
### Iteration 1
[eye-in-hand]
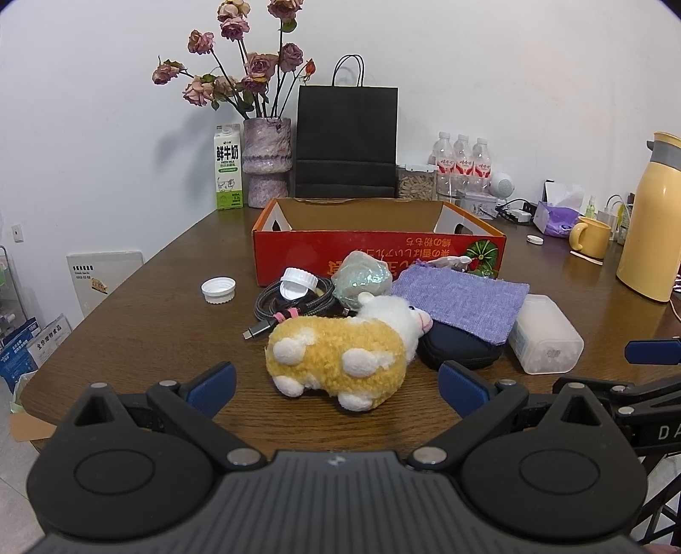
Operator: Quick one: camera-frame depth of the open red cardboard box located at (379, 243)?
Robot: 36.8 cm.

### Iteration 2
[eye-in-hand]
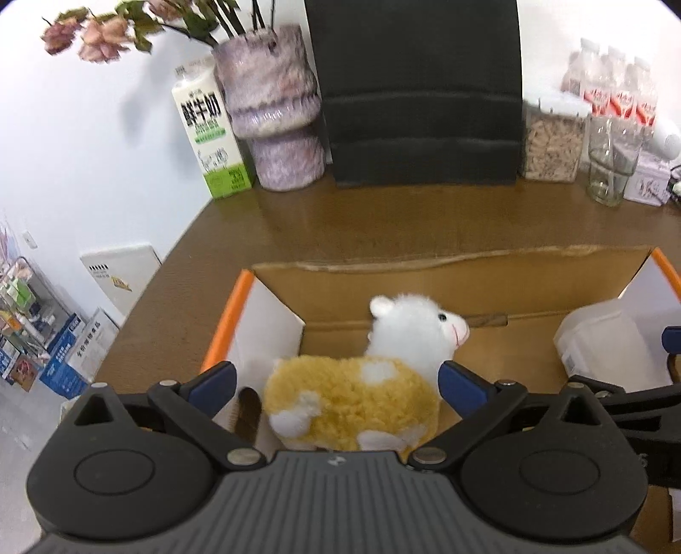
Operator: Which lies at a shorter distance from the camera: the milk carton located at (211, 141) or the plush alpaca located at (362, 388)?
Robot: The plush alpaca.
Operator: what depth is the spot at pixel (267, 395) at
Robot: 17.0 cm.
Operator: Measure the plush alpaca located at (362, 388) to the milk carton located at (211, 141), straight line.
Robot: 43.7 cm.

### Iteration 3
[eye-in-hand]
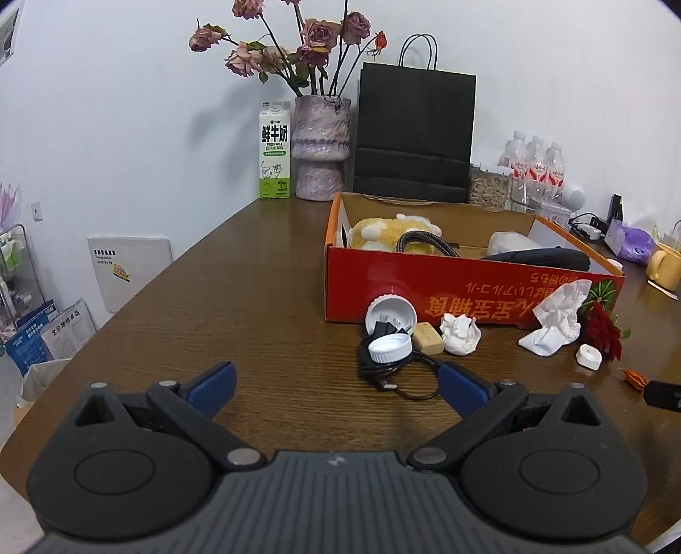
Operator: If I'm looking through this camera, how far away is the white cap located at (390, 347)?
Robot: 21.4 cm.
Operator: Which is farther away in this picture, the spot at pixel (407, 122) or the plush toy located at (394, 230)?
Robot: The spot at pixel (407, 122).
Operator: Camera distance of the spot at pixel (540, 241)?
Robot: 42.2 cm.
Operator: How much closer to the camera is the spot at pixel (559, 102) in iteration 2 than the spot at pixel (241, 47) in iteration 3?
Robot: 17.6 cm.
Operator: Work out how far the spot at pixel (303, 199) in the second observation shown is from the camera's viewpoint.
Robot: 43.3 cm.

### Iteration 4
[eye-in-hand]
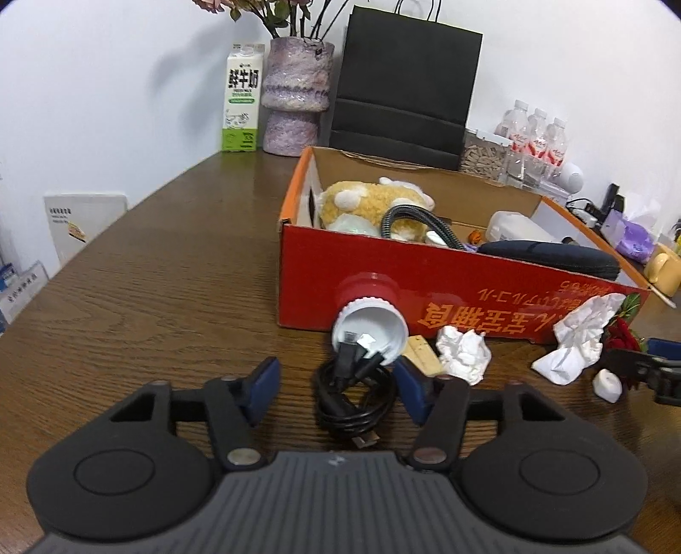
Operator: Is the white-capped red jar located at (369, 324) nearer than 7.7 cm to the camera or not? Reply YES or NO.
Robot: NO.
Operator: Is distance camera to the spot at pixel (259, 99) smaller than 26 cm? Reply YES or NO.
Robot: NO.
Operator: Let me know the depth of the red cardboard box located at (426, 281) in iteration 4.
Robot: 17.4 cm.
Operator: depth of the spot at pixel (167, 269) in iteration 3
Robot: 37.1 cm.

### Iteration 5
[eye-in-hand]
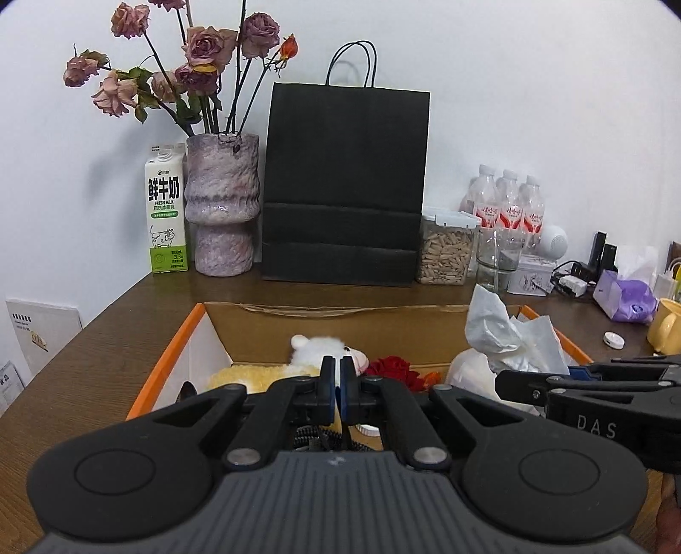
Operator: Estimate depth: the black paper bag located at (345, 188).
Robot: 48.3 cm.
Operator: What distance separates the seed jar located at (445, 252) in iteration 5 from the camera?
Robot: 52.7 cm.
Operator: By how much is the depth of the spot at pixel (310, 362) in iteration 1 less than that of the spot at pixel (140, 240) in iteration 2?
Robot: 54.4 cm.
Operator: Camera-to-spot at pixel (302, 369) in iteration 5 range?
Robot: 21.5 cm.
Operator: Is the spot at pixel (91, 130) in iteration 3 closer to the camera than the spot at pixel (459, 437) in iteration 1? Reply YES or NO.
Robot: NO.
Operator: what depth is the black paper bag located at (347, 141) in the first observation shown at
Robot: 74.3 cm.
